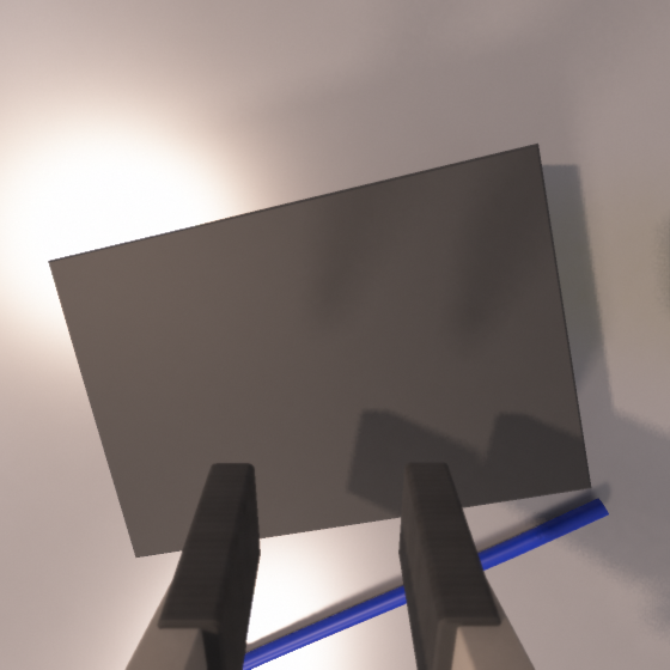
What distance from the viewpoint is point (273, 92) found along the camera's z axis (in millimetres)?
174

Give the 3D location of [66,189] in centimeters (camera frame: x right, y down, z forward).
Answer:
(-9.9, -5.3, 18.6)

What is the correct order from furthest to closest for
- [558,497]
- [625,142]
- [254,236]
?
[558,497] > [625,142] > [254,236]

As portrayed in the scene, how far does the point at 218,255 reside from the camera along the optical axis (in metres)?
0.147

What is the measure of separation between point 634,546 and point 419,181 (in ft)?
0.515

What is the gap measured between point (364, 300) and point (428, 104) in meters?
0.075

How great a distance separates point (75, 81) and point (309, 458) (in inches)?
6.09

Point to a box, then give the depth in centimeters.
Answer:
(334, 352), 14.9 centimeters

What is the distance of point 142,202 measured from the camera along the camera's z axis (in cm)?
18.4

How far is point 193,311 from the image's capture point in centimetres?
15.1

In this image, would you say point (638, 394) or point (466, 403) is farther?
point (638, 394)

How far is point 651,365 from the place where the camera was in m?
0.176

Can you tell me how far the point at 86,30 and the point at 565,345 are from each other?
0.189 metres

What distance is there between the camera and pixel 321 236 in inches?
5.66

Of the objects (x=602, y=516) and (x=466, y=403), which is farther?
(x=602, y=516)

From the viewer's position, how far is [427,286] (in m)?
0.143

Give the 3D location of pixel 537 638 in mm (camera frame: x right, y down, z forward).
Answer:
(79, 118, 197)

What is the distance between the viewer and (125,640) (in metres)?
0.216
